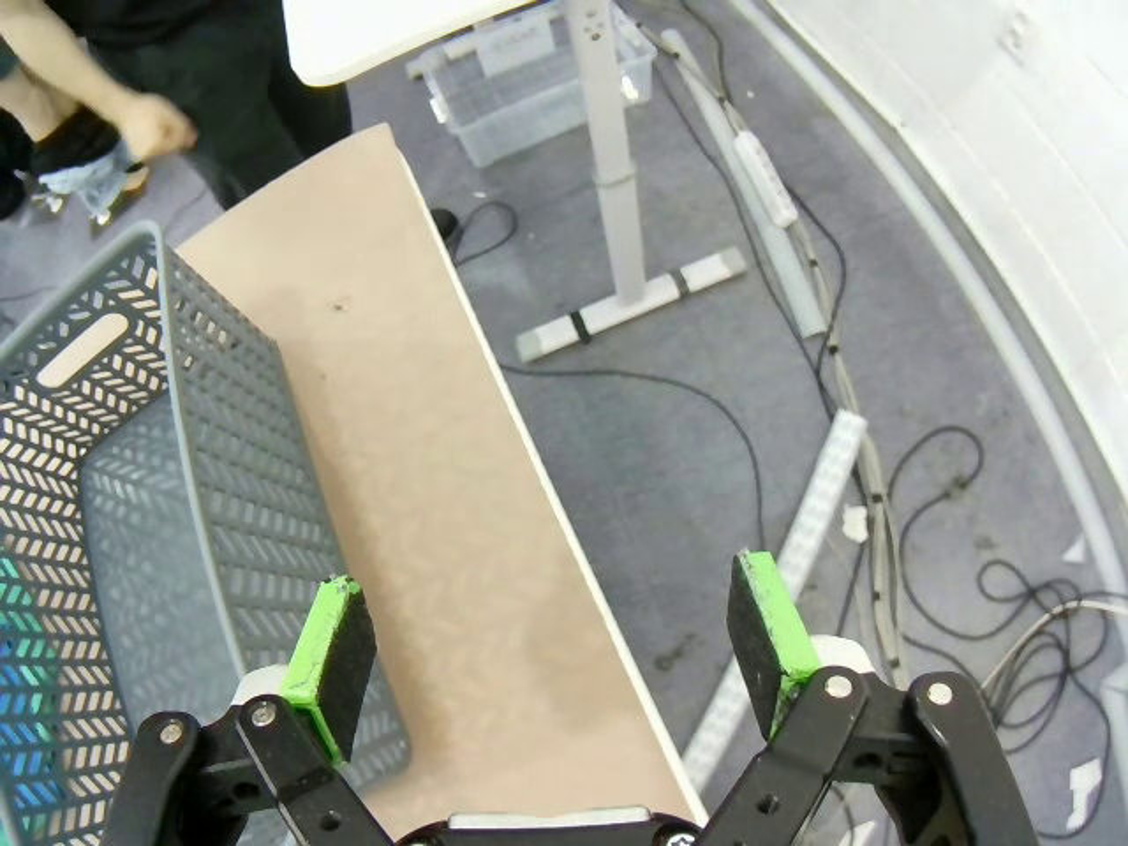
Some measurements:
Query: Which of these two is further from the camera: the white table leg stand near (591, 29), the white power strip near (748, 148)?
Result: the white power strip
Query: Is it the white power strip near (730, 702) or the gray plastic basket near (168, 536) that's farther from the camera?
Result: the white power strip
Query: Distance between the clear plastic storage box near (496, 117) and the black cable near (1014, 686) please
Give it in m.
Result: roughly 1.651 m
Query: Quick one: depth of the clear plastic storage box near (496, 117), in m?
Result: roughly 1.351 m
